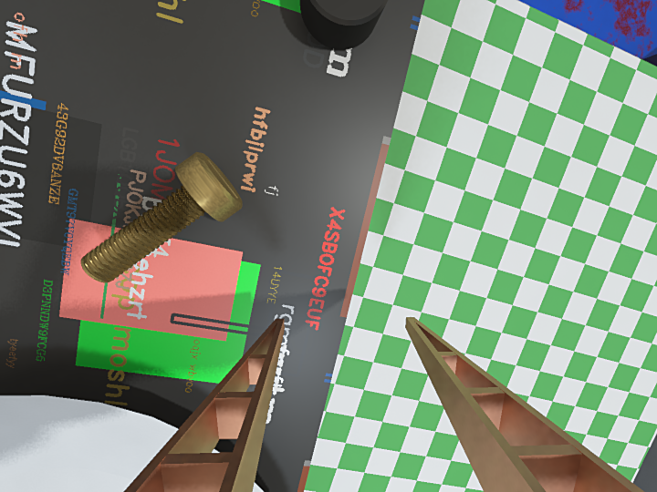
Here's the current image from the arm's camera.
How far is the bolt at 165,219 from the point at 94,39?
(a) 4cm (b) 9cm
(b)

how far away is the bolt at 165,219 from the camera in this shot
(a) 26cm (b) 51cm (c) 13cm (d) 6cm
(c)

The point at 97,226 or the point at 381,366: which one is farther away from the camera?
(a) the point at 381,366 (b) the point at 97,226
(a)

